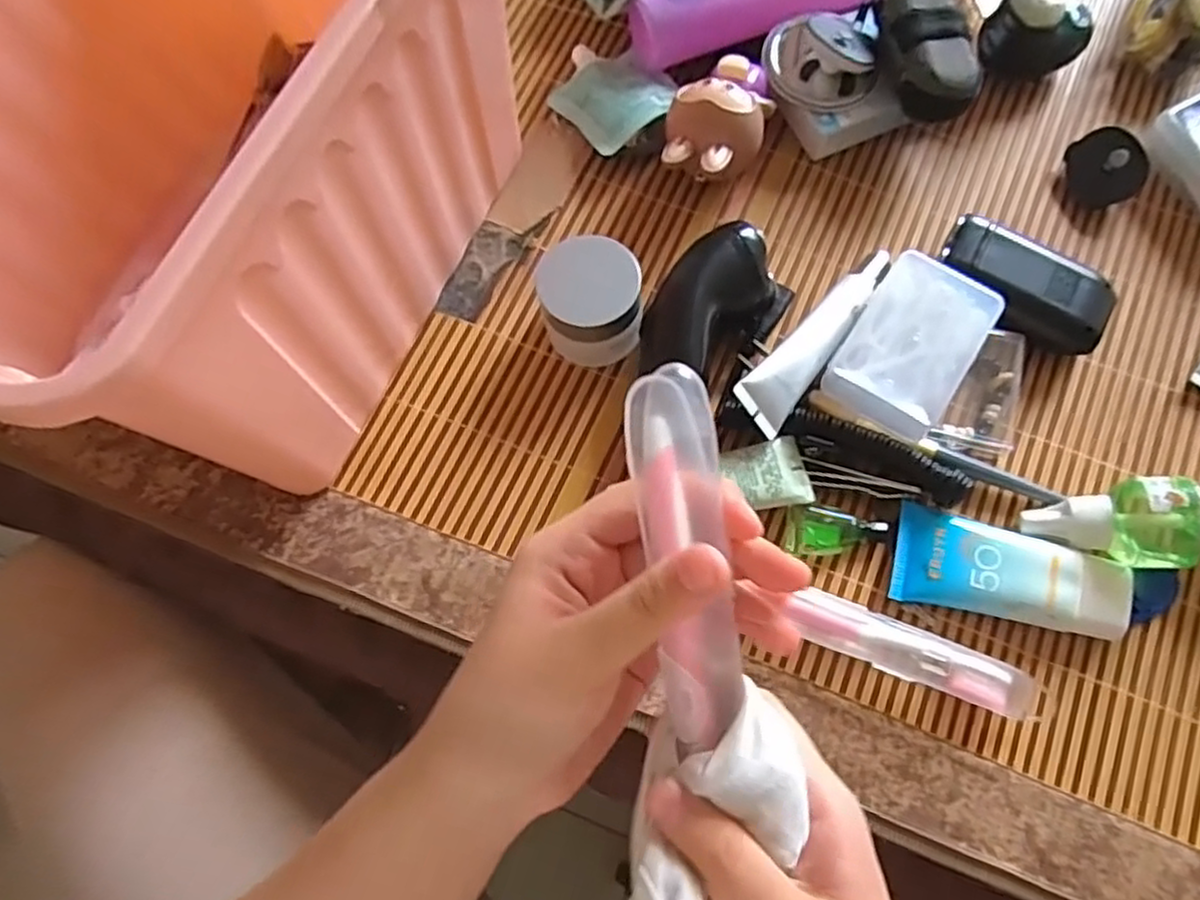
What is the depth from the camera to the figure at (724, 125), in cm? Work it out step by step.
Edge pixels: (727, 54), (727, 180)
Real span across the line of sight ≈ 7.3 cm
Apparent span = 180 - 54 = 126 px
Focal length ≈ 710 px
Distance from the camera = focal length * real span / apparent span = 710 * 7.3 / 126 = 41.1 cm
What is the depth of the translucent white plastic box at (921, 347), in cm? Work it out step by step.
Edge pixels: (953, 269), (865, 423)
Real span across the line of sight ≈ 9.2 cm
Apparent span = sqrt((953 - 865)^2 + (423 - 269)^2) = 177 px
Distance from the camera = focal length * real span / apparent span = 710 * 9.2 / 177 = 36.9 cm
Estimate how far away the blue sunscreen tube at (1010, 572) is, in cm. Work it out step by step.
Edge pixels: (894, 551), (1133, 595)
Real span across the line of sight ≈ 12.3 cm
Apparent span = sqrt((1133 - 894)^2 + (595 - 551)^2) = 243 px
Distance from the camera = focal length * real span / apparent span = 710 * 12.3 / 243 = 35.9 cm
